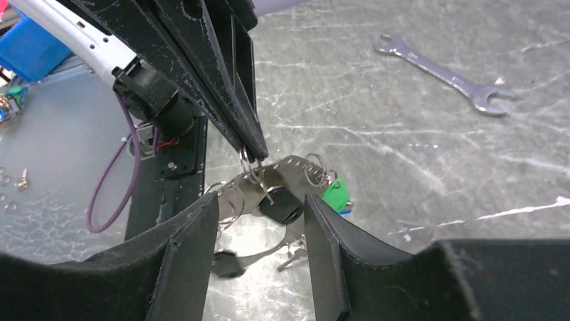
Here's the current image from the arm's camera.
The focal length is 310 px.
how far till the fingertips are even with the wrench at [478, 92]
Answer in cm. A rough figure will do. Leave out the unit.
=> 25
left or right for the wrench at [478, 92]
=> right
